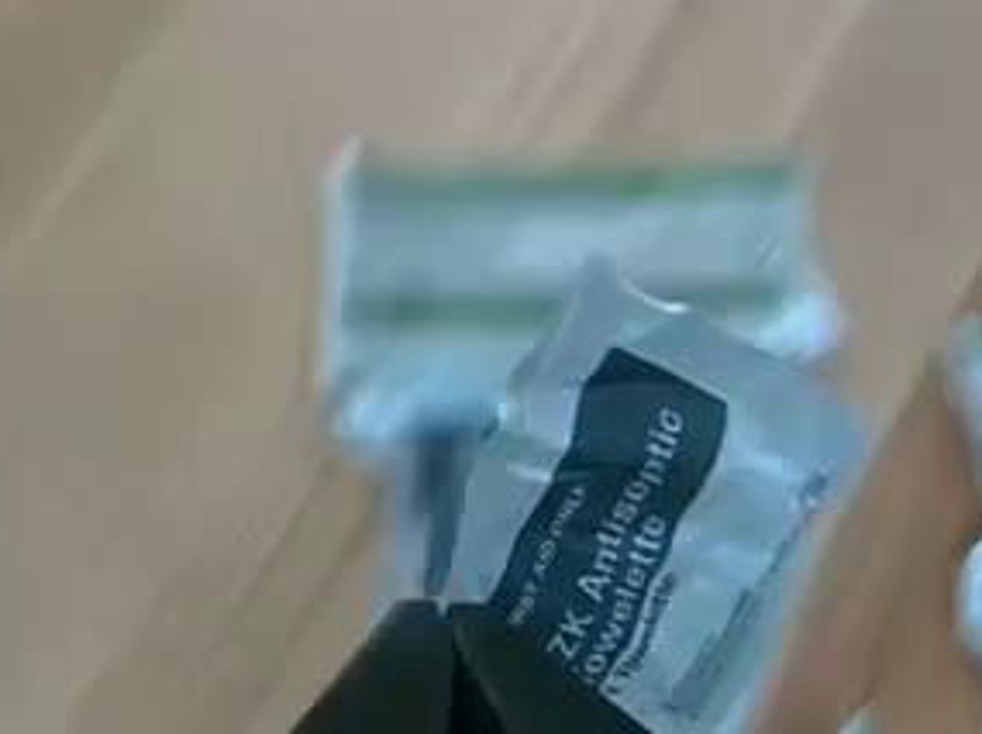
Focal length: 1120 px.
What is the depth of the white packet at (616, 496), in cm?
19.4
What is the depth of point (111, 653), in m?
0.168
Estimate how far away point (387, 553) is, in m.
0.176
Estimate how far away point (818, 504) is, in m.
0.191
